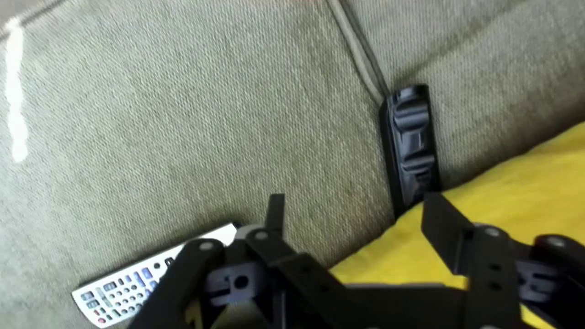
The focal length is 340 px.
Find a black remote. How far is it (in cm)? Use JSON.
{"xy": [412, 145], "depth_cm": 29.1}
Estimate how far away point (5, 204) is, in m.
0.32
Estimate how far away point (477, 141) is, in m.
0.30
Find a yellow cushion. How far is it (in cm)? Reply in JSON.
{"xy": [525, 192], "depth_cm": 25.2}
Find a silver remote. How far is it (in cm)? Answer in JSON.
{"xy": [124, 290], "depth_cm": 33.3}
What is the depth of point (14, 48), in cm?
29.1
